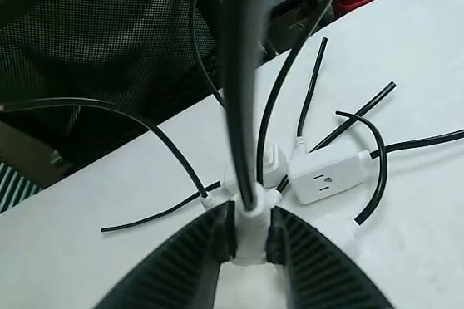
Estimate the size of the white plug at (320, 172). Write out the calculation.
Physical span ≈ 5.8 cm
Opposite edges: (289, 181), (370, 160)
Span in pixels = √((370 − 289)² + (181 − 160)²) = 84 px
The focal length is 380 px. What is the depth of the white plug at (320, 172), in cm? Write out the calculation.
Distance from the camera = focal length × physical span ÷ span in pixels = 380 × 5.8 ÷ 84 = 26.2 cm
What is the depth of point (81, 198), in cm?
42.7
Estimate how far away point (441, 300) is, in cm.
19.5
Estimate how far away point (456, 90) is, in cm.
27.5
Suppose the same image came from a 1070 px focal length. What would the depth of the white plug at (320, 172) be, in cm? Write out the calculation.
Distance from the camera = focal length × physical span ÷ span in pixels = 1070 × 5.8 ÷ 84 = 73.9 cm
